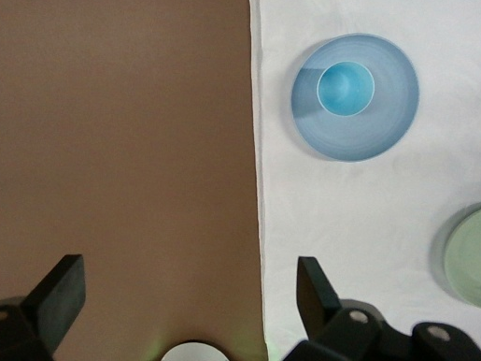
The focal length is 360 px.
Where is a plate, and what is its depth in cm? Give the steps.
Location: (389, 116)
Endpoints: (290, 97), (418, 97)
Apparent span = 418 - 290 = 128 px
True span ≈ 20.0 cm
Distance from the camera = focal length · true span / apparent span = 360 · 20.0 / 128 = 56.2 cm
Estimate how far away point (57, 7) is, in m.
0.57
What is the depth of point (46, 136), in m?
0.61
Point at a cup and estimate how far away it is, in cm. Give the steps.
Location: (346, 88)
Endpoints: (317, 89), (374, 89)
Apparent span = 374 - 317 = 57 px
True span ≈ 8.8 cm
Distance from the camera = focal length · true span / apparent span = 360 · 8.8 / 57 = 55.6 cm
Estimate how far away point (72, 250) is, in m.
0.66
